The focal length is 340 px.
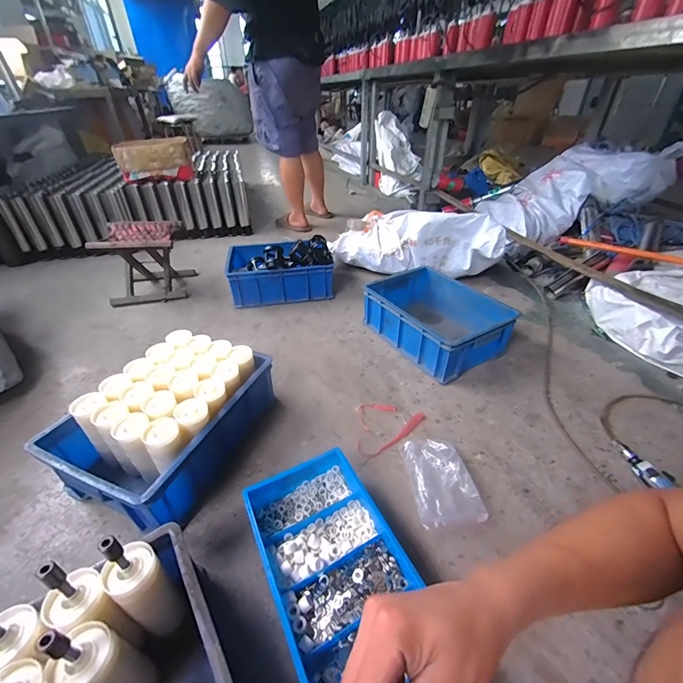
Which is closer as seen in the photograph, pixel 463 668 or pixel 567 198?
pixel 463 668

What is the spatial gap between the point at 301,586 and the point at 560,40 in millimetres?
1636

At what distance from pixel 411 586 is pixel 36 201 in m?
2.239

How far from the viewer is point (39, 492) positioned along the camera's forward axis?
27.80 inches

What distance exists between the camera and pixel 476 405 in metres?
0.896

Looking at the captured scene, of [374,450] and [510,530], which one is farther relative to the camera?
[374,450]

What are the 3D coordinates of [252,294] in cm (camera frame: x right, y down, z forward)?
(-33.8, -18.1, 129.7)

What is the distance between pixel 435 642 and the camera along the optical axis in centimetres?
21.4

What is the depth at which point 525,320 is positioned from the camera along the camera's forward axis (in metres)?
1.247

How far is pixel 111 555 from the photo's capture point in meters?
0.405

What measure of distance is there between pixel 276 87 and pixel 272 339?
1287 mm

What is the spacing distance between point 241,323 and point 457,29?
2090 millimetres

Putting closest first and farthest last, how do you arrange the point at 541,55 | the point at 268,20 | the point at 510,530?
the point at 510,530
the point at 541,55
the point at 268,20

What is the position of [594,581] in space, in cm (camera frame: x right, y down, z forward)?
(21.1, 20.0, 28.3)

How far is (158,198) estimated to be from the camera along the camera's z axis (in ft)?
6.292

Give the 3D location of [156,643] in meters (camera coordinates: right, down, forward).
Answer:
(-0.271, 0.444, 0.498)

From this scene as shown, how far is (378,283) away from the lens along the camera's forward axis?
1.154 metres

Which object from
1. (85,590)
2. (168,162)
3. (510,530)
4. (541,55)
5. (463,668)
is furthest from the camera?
(168,162)

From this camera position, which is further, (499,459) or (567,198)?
(567,198)

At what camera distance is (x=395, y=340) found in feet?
3.602

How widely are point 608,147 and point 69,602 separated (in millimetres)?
2314

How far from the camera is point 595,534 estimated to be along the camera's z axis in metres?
0.300

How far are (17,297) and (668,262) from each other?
2.470 metres
